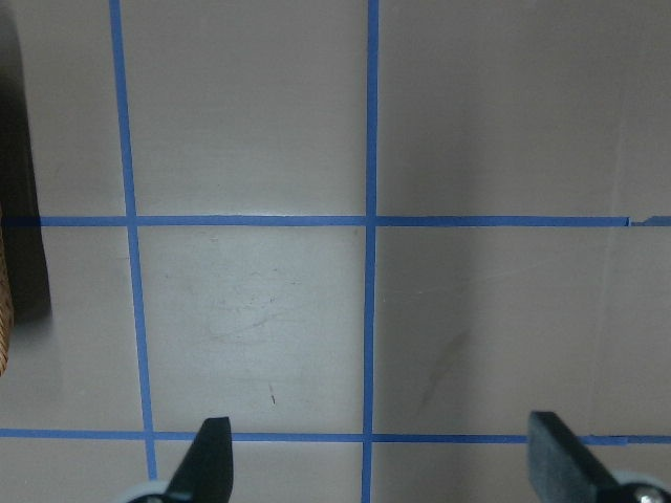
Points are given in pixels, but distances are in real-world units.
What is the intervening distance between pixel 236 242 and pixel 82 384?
0.233 meters

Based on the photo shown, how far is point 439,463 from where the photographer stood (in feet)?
1.745

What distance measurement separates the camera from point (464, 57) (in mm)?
448

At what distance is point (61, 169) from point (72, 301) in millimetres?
136

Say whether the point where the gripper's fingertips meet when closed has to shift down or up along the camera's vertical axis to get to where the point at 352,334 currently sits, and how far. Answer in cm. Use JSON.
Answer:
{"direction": "down", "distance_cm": 2.9}

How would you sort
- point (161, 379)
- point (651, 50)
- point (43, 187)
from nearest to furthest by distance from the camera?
point (651, 50) → point (43, 187) → point (161, 379)

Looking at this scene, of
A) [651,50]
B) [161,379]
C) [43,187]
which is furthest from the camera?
[161,379]

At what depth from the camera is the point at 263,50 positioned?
451 mm

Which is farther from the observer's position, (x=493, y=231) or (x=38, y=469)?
(x=38, y=469)

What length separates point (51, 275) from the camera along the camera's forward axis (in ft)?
1.635

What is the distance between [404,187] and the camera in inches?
18.63

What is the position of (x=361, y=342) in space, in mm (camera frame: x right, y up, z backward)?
(22, -96, -506)

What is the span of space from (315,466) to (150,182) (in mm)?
350

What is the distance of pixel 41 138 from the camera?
47.1 centimetres

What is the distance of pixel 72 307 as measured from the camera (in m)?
0.505

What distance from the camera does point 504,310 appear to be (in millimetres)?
496

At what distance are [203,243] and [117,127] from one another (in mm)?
138

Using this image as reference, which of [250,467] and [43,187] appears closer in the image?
[43,187]

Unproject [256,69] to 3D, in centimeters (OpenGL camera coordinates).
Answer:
(-7.9, 17.0, -45.4)

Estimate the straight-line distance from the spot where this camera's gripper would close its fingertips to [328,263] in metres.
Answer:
0.333

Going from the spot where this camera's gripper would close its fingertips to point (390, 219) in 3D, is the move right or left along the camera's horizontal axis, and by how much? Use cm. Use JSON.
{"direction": "right", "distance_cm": 3.8}

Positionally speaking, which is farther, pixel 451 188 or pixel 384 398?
pixel 384 398

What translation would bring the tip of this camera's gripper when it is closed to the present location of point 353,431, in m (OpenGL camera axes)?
(0.003, -0.138, -0.365)

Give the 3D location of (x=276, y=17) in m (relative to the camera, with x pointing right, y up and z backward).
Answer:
(-0.059, 0.215, -0.445)

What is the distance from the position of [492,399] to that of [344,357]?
164mm

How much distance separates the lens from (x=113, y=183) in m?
0.478

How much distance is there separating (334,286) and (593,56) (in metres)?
0.326
